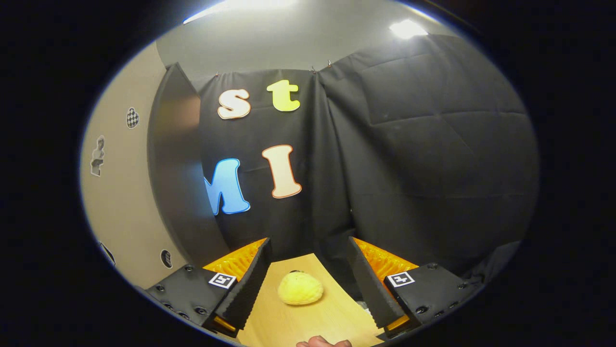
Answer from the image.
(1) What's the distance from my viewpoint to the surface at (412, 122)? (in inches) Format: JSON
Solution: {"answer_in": 18.0}
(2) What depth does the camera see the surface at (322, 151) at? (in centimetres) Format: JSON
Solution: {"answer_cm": 83.4}
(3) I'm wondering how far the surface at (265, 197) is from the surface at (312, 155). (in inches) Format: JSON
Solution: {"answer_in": 14.0}
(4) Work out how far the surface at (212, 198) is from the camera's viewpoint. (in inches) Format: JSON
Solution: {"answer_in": 24.1}
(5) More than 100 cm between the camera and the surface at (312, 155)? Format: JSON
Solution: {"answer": false}
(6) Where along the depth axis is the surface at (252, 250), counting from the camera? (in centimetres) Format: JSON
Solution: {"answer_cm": 11.6}
